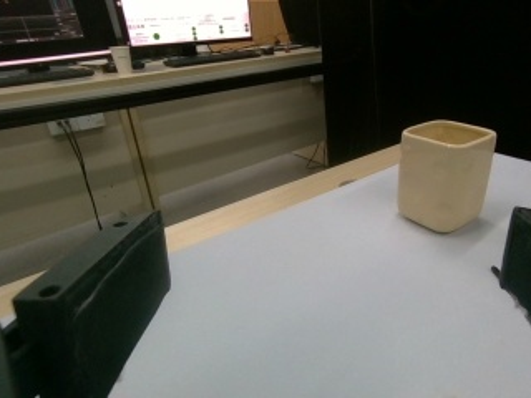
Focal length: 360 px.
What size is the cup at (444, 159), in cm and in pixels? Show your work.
Physical span: about 13.7 cm
Edge pixels: (430, 228), (452, 121)
Span in pixels = sqrt((452 - 430)^2 + (228 - 121)^2) = 109 px
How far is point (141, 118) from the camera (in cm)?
137.9
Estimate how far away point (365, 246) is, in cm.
40.7
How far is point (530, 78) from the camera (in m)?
0.922
